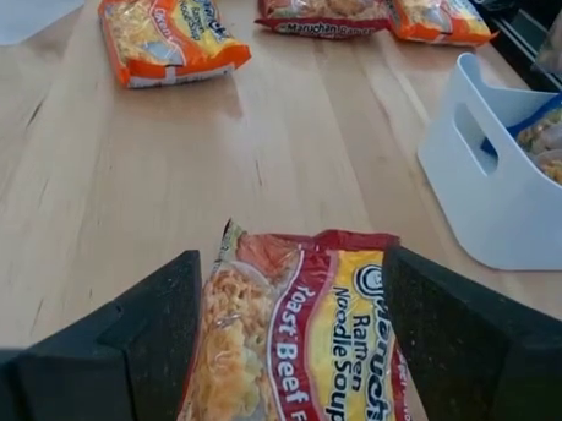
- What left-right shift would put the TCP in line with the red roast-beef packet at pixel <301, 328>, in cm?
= 1.3 right
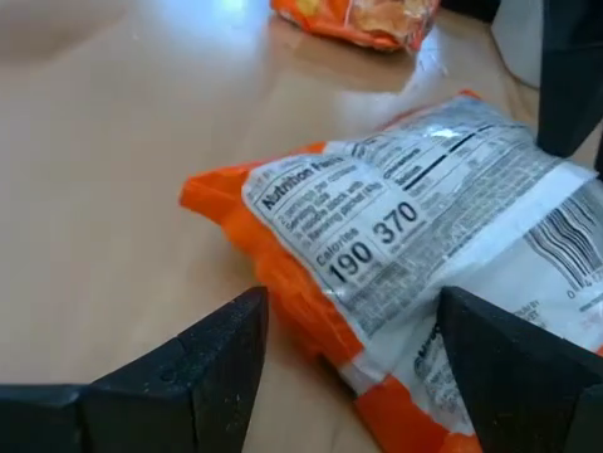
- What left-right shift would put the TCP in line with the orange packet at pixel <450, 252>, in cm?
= 2.7 right
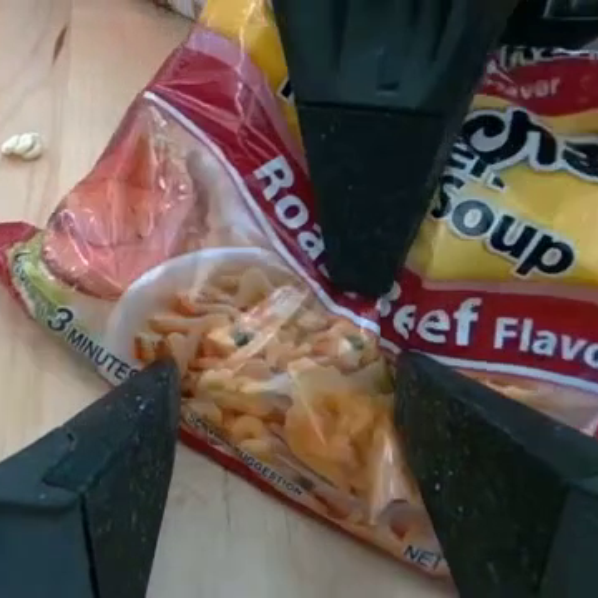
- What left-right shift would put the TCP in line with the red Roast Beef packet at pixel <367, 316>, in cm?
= 1.4 right
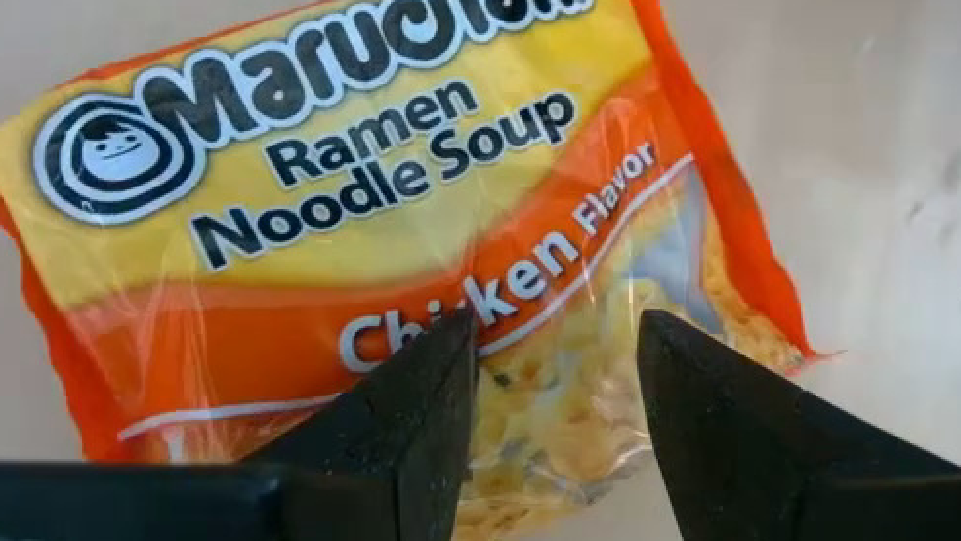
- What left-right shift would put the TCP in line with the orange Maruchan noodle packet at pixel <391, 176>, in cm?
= 2.7 left
